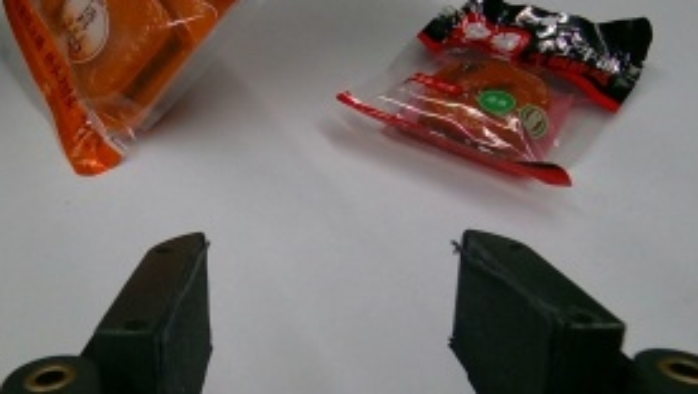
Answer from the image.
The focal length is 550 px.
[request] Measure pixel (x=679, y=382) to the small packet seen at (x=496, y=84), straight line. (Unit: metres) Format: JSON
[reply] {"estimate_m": 0.233}
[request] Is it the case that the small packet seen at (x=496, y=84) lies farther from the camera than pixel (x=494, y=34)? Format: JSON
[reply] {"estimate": false}
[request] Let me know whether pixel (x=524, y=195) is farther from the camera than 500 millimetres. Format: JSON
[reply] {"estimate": false}
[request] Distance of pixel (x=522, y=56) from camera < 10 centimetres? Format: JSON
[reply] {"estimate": false}
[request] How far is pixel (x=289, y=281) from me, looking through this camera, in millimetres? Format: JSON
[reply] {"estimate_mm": 220}
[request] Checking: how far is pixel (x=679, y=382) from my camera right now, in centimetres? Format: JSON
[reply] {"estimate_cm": 6.7}
